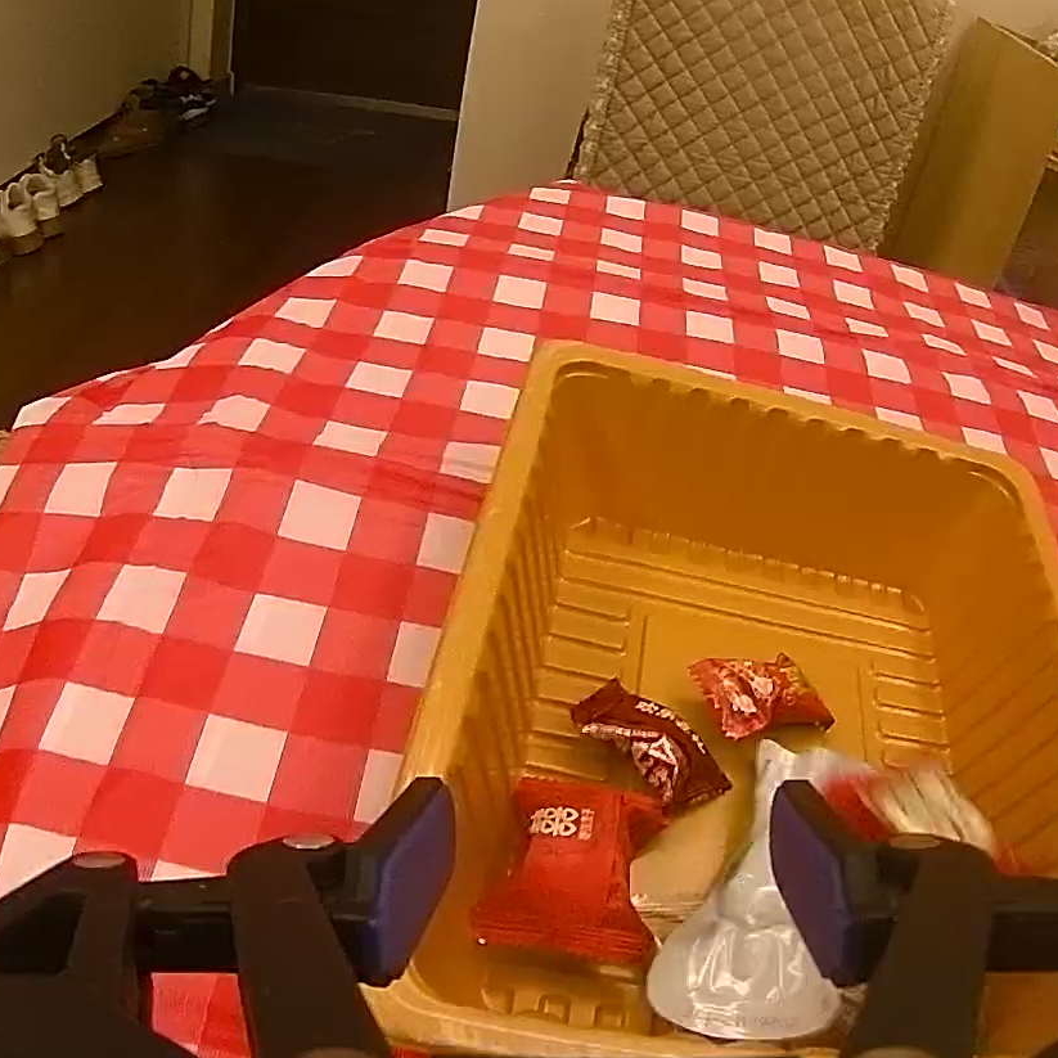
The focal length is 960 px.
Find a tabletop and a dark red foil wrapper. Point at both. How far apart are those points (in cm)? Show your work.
Tabletop: pixel (232, 525), depth ≈ 35.2 cm
Dark red foil wrapper: pixel (649, 750), depth ≈ 30.4 cm
Gap across the image ≈ 17.6 cm
Depth gap = 35.2 − 30.4 = 4.8 cm
Total distance = √(gap across the image² + depth gap²) = √(17.6² + 4.8²) = 18.2 cm
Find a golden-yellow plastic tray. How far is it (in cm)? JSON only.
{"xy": [778, 422], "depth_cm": 37.9}
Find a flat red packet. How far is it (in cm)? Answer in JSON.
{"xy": [566, 872], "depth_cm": 25.0}
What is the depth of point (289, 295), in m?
0.493
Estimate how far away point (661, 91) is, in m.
1.134
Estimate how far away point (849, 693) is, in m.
0.362
